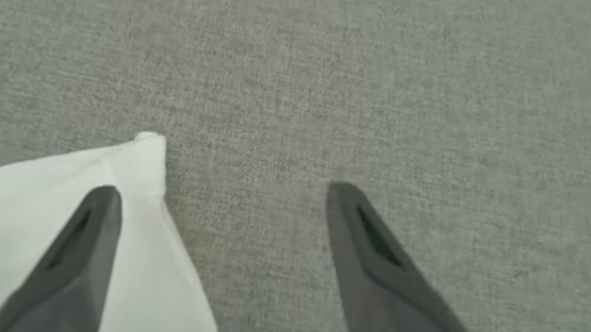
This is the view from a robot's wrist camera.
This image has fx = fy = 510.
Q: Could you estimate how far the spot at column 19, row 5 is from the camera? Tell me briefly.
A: It's about 147 mm away.
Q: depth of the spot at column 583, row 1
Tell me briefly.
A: Approximately 234 mm.
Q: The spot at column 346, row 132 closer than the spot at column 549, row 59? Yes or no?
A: yes
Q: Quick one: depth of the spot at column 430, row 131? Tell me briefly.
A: I'd say 178 mm.
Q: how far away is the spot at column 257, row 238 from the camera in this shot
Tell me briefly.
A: Maybe 146 mm.
